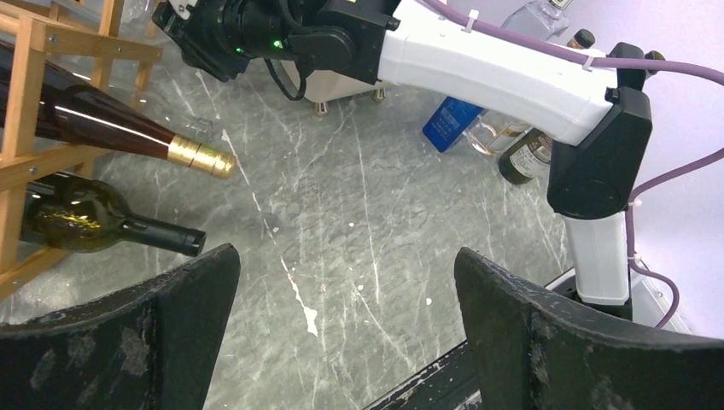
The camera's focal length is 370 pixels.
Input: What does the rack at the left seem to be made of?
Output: Light-coloured wood
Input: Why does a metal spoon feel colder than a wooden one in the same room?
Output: Metal conducts heat away from your hand faster than wood does.
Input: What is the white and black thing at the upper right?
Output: It is a robot arm with a cable running along it.
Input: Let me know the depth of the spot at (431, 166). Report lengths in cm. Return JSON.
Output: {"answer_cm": 65.8}
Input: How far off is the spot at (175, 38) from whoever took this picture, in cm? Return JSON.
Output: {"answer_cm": 35.4}
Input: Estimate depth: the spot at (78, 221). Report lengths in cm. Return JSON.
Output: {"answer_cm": 34.1}
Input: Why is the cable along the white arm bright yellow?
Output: It isn't yellow; it's purple.
